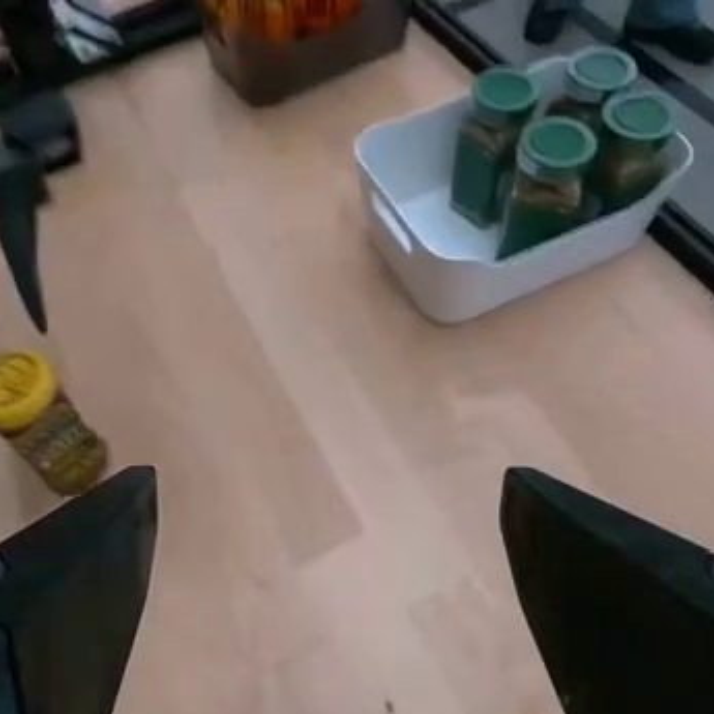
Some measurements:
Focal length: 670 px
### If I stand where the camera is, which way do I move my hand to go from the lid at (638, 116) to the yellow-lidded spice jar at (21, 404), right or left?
left

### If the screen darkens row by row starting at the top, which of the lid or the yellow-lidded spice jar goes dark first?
the lid

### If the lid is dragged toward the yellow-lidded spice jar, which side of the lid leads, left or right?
left

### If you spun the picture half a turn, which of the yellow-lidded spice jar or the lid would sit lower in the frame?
the lid

